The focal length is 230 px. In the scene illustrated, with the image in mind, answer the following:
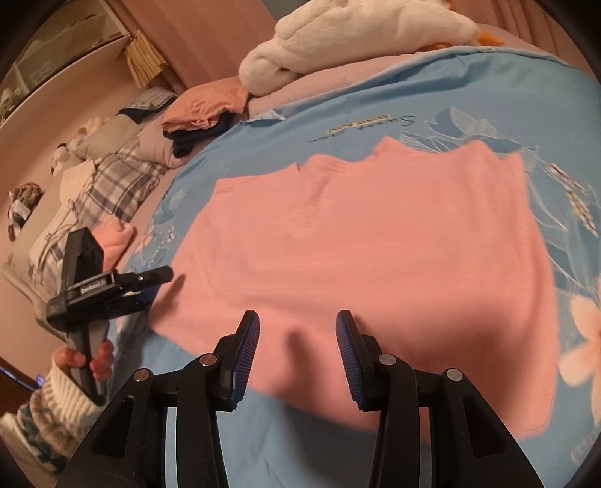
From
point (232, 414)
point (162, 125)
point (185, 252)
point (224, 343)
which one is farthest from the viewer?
point (162, 125)

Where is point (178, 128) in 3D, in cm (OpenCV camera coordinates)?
(-35.7, -37.9, 53.3)

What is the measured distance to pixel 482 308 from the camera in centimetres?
10.1

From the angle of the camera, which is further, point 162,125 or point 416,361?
point 162,125

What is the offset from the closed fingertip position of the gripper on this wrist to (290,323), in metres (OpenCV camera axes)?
(-0.008, 0.011, 0.031)

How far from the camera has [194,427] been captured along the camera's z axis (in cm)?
4.5

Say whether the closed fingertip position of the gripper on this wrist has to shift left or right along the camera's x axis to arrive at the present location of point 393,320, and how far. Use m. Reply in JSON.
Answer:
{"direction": "right", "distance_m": 0.055}

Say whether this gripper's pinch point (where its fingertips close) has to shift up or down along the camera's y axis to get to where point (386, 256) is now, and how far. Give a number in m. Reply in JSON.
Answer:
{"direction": "up", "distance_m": 0.037}

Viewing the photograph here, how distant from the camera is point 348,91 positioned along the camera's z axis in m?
0.34

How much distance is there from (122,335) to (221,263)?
225 mm

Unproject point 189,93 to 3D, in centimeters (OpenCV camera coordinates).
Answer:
(-35.3, -52.0, 53.4)

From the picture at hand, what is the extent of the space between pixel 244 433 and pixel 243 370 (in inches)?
3.39

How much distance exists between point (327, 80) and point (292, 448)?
1.843 feet

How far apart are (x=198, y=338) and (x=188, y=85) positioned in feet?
5.56

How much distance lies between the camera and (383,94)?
31.0 cm

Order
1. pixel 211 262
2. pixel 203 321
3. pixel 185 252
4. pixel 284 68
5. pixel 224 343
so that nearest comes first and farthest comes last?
1. pixel 224 343
2. pixel 203 321
3. pixel 211 262
4. pixel 185 252
5. pixel 284 68

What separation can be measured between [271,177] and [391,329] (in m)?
0.25

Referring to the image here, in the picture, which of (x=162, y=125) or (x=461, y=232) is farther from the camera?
(x=162, y=125)

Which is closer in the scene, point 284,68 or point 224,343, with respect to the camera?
point 224,343

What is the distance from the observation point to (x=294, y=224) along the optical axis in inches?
8.81

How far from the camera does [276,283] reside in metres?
0.19

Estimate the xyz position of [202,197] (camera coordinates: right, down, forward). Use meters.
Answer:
(-0.192, -0.118, 0.416)

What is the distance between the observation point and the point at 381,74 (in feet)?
0.99

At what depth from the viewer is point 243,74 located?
44.5 cm

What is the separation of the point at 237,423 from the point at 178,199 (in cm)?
50.7

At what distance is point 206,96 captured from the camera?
1.656ft

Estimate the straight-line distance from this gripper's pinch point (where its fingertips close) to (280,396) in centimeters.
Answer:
5.6
